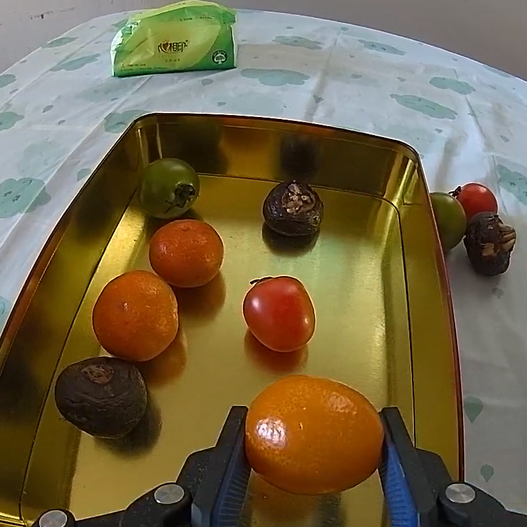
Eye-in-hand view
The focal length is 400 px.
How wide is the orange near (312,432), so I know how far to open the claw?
3.7cm

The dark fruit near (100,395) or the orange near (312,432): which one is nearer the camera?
the orange

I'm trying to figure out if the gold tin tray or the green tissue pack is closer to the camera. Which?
the gold tin tray

